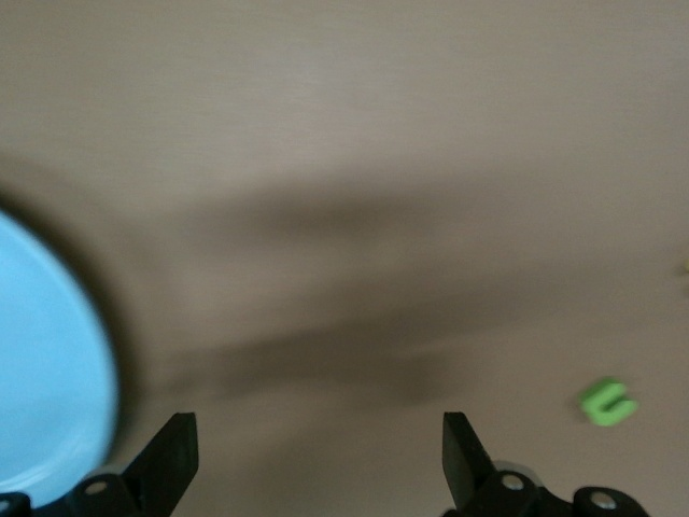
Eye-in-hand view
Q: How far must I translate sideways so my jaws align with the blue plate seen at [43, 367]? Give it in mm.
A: Left: 142 mm.
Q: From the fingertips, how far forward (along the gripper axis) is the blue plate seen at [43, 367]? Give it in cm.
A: 4.2 cm.
